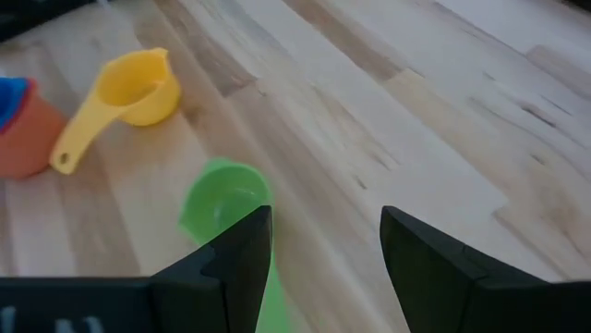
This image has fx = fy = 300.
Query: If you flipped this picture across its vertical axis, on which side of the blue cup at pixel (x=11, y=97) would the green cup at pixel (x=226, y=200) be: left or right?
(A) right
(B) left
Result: (B) left
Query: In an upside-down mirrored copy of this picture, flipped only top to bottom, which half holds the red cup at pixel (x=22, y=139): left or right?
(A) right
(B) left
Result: (B) left
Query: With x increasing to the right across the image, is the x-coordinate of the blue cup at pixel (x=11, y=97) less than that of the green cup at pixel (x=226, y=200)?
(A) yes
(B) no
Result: (A) yes
